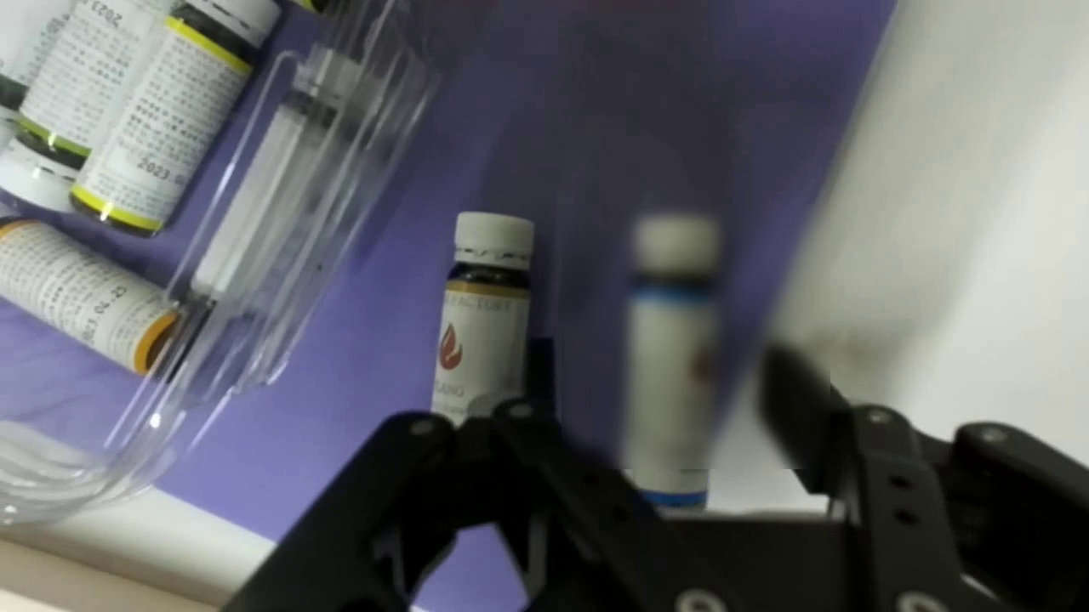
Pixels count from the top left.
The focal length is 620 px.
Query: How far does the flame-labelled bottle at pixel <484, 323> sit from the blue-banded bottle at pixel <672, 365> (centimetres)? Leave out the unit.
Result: 4.9
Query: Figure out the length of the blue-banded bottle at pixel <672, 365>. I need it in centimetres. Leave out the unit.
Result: 7.5
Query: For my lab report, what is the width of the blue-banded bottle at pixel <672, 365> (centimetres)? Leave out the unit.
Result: 2.3
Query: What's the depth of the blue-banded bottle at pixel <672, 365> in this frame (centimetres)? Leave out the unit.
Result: 15.8
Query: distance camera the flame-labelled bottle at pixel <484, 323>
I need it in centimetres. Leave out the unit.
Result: 16.2
